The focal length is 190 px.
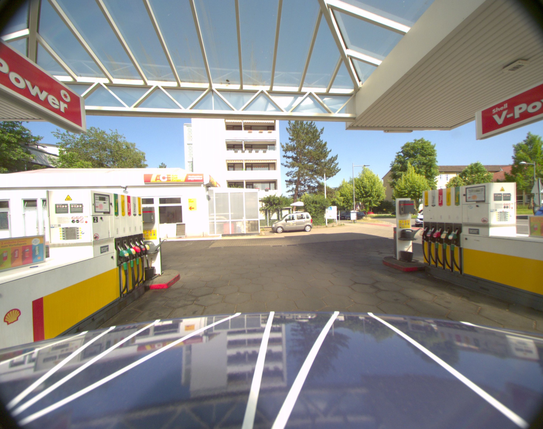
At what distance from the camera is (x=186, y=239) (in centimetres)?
1267

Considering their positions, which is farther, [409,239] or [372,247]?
[372,247]

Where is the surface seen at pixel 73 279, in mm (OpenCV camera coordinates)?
(-2478, 774, 2367)

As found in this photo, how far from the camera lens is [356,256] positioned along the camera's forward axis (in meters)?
7.17

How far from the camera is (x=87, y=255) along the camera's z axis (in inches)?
102

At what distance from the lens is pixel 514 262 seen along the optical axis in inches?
114

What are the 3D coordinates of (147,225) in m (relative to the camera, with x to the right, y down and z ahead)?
(-2.83, 0.20, 4.32)

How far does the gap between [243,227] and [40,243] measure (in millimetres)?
11472

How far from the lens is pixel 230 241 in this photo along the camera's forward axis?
39.0 feet

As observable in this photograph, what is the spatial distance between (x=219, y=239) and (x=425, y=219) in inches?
428

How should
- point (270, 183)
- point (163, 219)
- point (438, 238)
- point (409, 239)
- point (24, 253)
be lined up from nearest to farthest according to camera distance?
point (24, 253) → point (438, 238) → point (409, 239) → point (163, 219) → point (270, 183)

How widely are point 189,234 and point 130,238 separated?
9.99 m

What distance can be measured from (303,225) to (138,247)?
13.1 m

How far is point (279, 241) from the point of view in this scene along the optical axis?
11465mm

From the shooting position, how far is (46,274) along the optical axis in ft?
7.93

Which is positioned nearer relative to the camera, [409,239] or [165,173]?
[409,239]

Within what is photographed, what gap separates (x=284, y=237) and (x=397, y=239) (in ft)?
27.5

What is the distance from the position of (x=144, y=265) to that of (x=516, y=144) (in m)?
61.9

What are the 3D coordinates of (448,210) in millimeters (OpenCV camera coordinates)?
(3554, -117, 3853)

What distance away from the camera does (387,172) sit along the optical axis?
219 feet

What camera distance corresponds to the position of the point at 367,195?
2939cm

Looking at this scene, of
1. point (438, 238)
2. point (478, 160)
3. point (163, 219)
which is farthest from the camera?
point (478, 160)

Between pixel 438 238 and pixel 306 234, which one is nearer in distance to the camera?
pixel 438 238
